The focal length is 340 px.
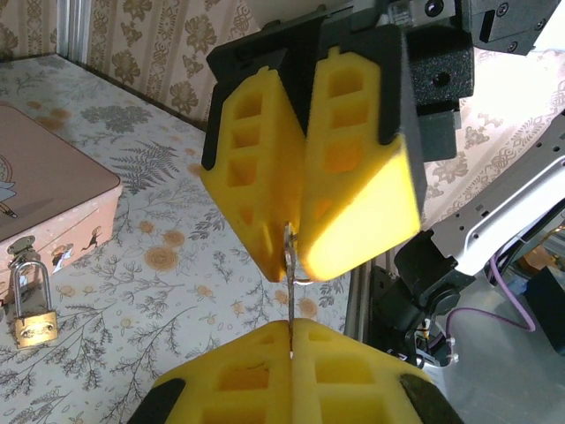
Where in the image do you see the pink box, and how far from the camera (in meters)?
[44,194], 0.319 meters

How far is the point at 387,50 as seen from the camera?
9.3 centimetres

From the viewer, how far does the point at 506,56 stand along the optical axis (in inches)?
22.55

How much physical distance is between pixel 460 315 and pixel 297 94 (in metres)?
0.603

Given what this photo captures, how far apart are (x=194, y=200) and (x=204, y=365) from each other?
486mm

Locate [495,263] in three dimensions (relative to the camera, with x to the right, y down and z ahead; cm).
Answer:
(26.4, 6.4, 42.8)

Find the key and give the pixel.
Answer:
(290,296)

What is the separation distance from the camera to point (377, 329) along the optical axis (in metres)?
0.480

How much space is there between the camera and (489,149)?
0.657m

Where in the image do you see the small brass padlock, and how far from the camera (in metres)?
(33, 309), 0.322 metres

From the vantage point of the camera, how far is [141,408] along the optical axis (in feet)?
0.182

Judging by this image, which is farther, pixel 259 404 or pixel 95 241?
pixel 95 241

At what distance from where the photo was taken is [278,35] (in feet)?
0.405

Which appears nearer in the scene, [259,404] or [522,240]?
[259,404]

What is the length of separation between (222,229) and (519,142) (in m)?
0.570

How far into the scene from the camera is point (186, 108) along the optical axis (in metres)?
0.761

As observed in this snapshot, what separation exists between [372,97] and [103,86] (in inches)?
29.30

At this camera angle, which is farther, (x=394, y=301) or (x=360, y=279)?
(x=360, y=279)

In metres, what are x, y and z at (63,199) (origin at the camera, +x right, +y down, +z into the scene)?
(-0.211, -0.013, 0.324)

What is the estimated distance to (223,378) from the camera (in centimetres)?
7.1
